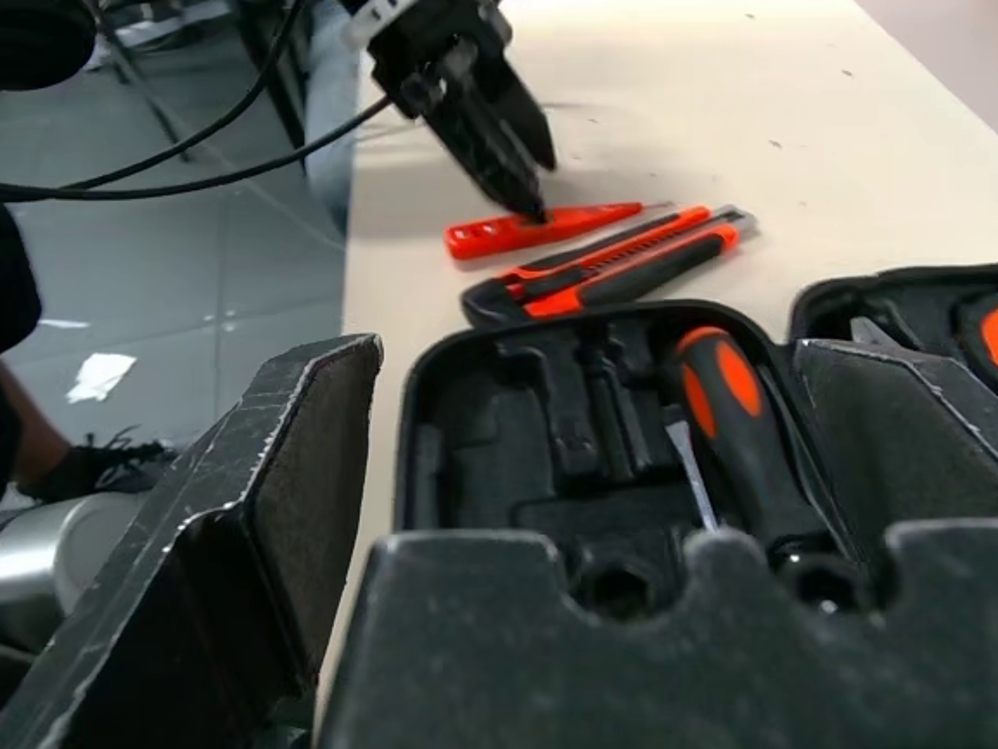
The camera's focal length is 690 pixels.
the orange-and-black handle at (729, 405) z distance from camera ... 23.9 centimeters
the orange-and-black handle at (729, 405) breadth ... 2.4 centimeters
